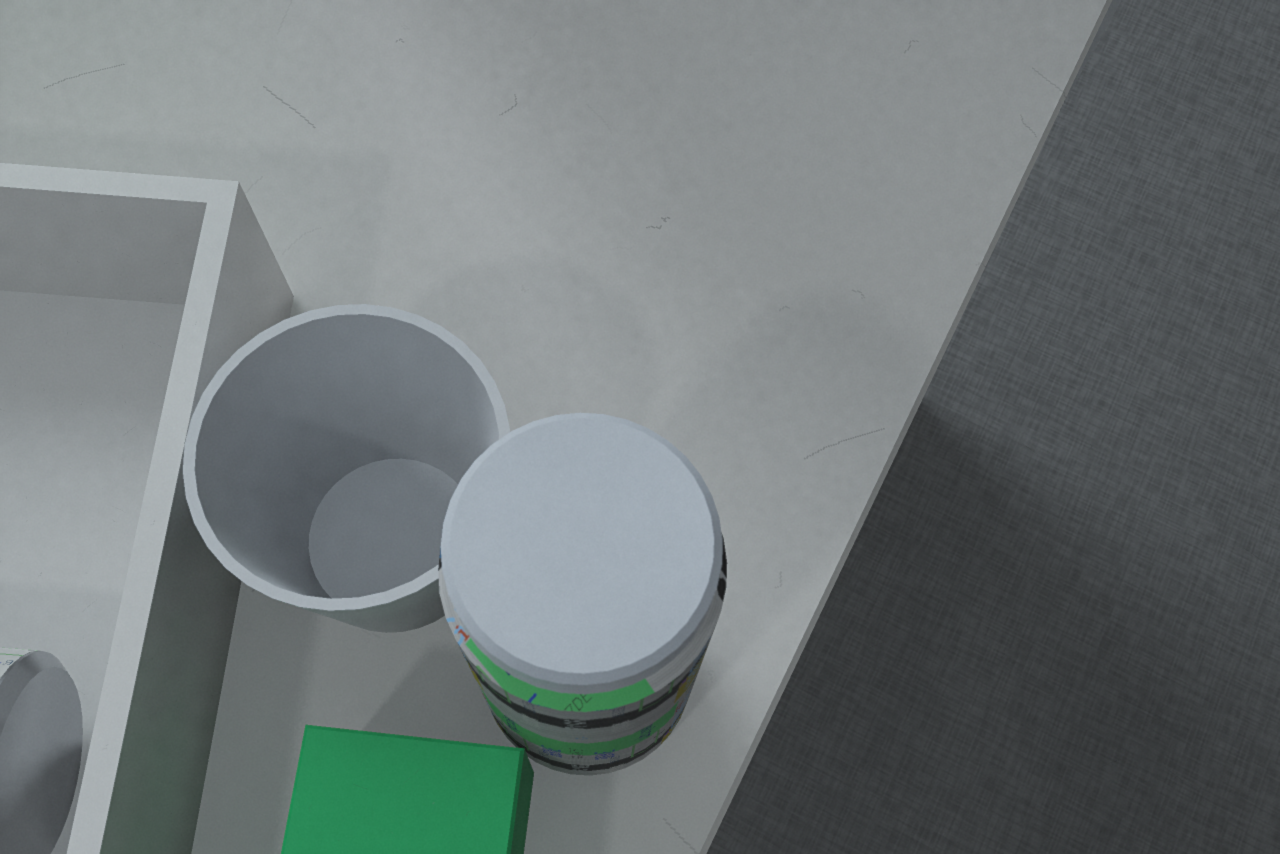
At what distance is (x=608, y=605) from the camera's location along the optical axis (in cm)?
27.4

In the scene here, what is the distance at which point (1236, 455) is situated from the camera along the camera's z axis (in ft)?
3.935

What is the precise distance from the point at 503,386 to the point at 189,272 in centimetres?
10.8

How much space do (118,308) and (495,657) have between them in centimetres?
24.9

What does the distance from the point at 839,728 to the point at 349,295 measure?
755 mm

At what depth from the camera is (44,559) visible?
0.421 metres

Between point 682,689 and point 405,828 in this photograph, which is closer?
point 682,689

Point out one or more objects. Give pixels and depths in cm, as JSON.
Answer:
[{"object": "cup", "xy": [340, 460], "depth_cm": 42.5}]

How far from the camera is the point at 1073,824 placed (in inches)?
42.55

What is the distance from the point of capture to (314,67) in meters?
0.493

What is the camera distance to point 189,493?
0.344 m

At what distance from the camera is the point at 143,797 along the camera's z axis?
0.350 metres

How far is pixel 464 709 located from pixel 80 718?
11.2 cm

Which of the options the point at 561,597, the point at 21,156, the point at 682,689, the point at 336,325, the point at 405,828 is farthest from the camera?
the point at 21,156

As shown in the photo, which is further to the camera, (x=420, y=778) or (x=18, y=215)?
(x=18, y=215)

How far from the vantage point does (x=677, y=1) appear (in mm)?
509

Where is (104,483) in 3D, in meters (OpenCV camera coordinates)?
(-0.173, 0.018, 0.431)

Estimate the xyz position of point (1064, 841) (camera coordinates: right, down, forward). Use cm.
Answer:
(34.3, 33.5, 107.6)
